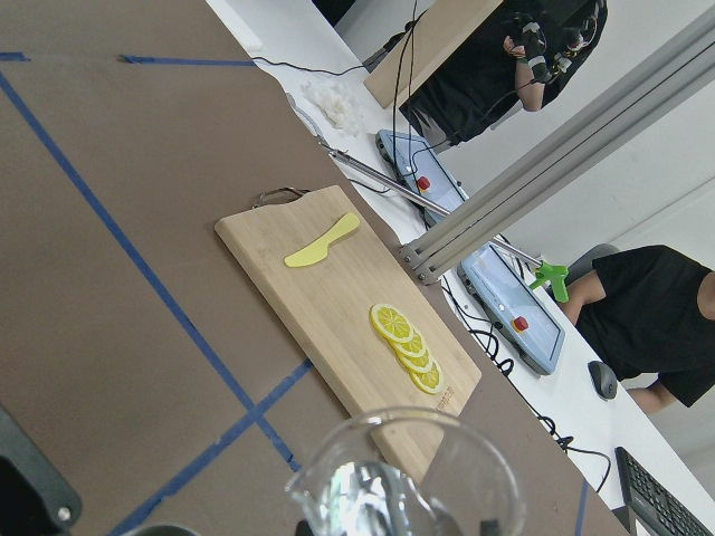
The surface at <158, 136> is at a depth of 21.9 inches.
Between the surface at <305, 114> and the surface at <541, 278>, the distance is 26.5 inches.
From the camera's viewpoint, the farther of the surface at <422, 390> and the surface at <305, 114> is the surface at <305, 114>.
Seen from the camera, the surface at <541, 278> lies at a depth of 49.0 inches.
